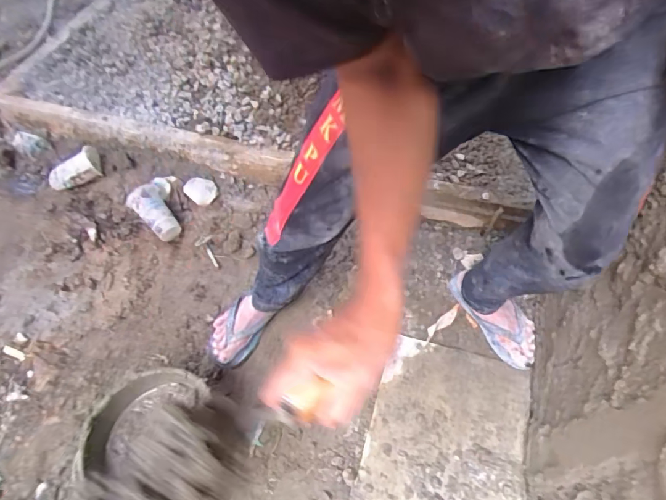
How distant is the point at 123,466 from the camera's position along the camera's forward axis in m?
0.821

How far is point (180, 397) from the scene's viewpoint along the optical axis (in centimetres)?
86.4

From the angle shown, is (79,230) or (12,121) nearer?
(79,230)

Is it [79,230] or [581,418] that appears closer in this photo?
[581,418]

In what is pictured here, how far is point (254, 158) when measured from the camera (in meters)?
1.271

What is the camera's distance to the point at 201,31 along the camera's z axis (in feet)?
4.849

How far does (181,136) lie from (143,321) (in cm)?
58.2

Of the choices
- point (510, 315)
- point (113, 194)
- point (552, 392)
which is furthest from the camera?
point (113, 194)

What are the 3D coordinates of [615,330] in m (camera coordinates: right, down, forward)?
(0.452, 0.129, 0.691)

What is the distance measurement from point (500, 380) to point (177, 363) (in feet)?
2.525

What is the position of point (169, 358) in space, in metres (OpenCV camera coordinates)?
(-0.401, 0.267, 1.059)

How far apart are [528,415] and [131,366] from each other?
92.6 cm

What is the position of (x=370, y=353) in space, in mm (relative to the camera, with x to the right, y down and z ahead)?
(31, 86, 359)

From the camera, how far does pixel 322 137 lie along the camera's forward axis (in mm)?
587

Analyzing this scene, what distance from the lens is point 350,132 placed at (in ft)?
1.362

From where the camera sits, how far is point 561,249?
64.6 centimetres

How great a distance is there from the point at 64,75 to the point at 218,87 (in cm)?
60.9

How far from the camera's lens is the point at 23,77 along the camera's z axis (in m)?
1.498

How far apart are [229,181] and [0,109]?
0.800 meters

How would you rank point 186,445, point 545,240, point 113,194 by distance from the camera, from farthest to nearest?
point 113,194 > point 545,240 > point 186,445

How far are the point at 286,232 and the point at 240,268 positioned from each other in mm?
524

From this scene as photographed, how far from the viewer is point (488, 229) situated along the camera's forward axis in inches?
47.74

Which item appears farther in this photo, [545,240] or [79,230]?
[79,230]
